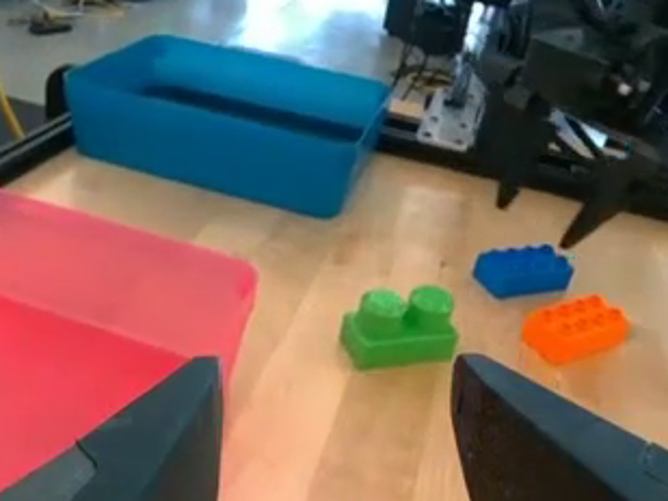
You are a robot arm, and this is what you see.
Question: Which way, left or right, should the view swing so the shot moves off the orange block seen at <576, 329> and onto the small green studded brick seen at <398, 331>?
Answer: left

Question: From the camera's view, a person staring at the small green studded brick seen at <398, 331> hears 'look at the orange block seen at <576, 329>'. Which way do they turn, left or right?
Answer: right

